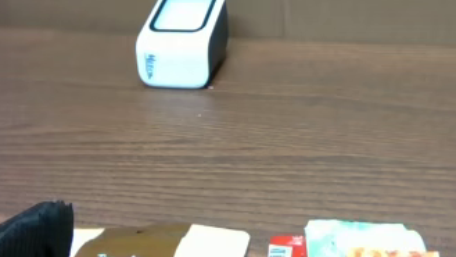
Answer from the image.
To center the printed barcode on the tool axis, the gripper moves 1 centimetre to the left and 17 centimetres down.
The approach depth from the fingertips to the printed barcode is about 15 centimetres.
